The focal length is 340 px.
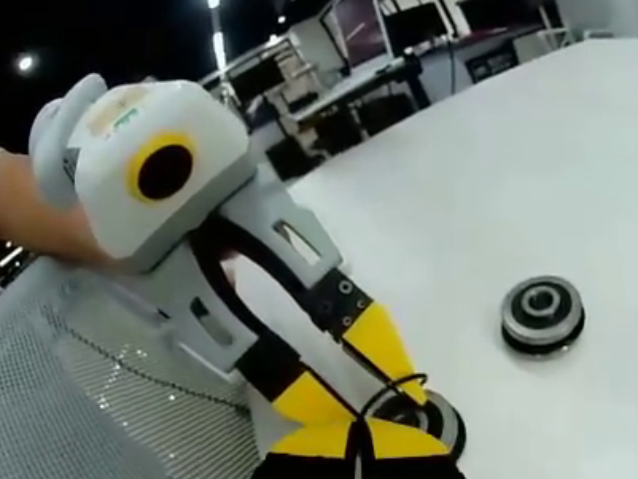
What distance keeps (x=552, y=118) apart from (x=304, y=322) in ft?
1.19

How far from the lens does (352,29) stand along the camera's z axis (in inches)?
26.94

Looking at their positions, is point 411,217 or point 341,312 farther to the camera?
point 411,217

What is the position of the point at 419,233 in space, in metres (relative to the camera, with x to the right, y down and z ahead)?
(0.082, -0.005, 0.268)

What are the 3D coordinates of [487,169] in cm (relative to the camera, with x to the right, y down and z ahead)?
(16.3, -7.0, 29.5)

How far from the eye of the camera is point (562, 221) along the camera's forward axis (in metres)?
0.19

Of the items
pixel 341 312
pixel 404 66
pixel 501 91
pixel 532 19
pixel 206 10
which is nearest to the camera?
pixel 341 312

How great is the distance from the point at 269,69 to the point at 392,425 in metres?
3.00

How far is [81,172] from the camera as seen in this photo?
0.310 feet

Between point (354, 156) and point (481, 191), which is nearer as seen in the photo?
point (481, 191)

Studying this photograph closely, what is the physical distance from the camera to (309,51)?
3570 mm

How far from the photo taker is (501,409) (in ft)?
0.40

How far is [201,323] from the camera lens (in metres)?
0.13

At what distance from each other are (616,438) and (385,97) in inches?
73.70

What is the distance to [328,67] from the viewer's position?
3610 mm

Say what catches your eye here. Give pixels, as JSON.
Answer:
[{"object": "rubber ring", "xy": [420, 379]}]

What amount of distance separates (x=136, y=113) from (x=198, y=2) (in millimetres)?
3503

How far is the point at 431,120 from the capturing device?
1.675 ft
